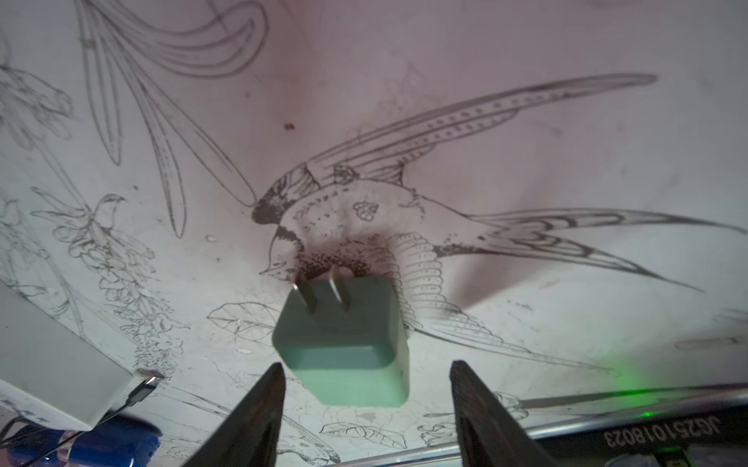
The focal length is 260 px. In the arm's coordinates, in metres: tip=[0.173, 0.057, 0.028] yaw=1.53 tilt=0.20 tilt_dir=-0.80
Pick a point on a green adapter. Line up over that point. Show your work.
Green adapter: at (344, 347)
Spot straight below the gripper: (369, 378)
Error right in the picture ≈ -0.008 m
Error up in the picture ≈ 0.021 m
Picture right, in the arm's axes = (cos(yaw), sin(yaw)) = (cos(1.53), sin(1.53)) = (0.041, 0.999)
Picture up, in the arm's axes = (-sin(yaw), cos(yaw)) = (-0.999, 0.041)
Move = error right * picture right + error up * picture up = -0.008 * (0.041, 0.999) + 0.021 * (-0.999, 0.041) = (-0.021, -0.007) m
Target = tip + move = (0.173, 0.057) + (-0.021, -0.007) = (0.152, 0.050) m
Length of the move = sqrt((-0.021)^2 + (-0.007)^2) = 0.022 m
Lined up to begin with (within 0.02 m)? 0.022 >= 0.02, so no
